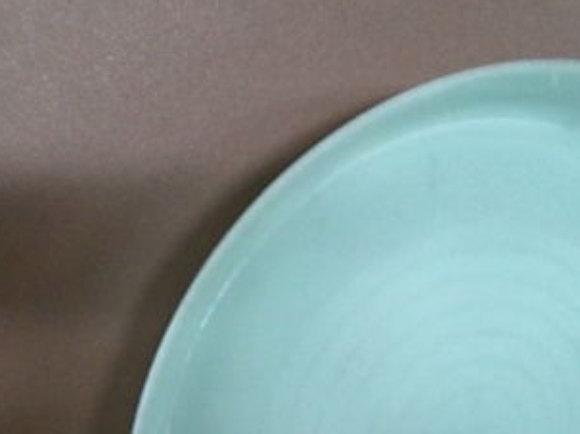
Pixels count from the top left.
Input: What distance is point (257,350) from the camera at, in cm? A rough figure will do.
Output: Roughly 16 cm
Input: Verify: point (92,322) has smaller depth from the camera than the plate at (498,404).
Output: Yes
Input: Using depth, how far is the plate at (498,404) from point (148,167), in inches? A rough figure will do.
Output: Roughly 4 in
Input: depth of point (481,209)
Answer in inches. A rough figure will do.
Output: Roughly 7 in
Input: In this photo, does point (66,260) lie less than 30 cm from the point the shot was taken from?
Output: Yes
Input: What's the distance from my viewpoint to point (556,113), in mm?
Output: Roughly 173 mm
